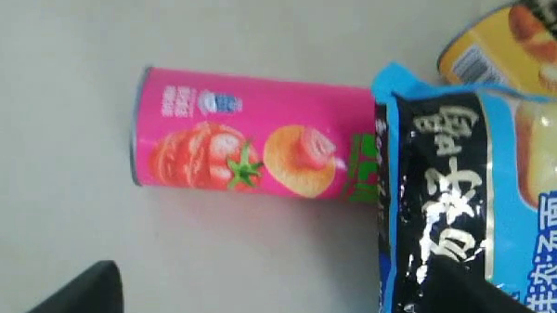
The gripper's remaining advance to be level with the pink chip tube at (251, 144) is 11.2 cm.
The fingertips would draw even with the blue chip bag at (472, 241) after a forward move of 7.2 cm.
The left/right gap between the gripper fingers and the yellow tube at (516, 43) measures 14.8 cm to the right.
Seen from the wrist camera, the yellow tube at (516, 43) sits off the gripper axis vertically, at 4.4 cm up.
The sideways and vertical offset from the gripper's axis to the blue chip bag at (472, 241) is 8.5 cm to the right and 2.7 cm down.
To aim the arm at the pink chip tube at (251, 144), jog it 1.1 cm to the left and 0.4 cm up.
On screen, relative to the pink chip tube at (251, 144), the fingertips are lower.
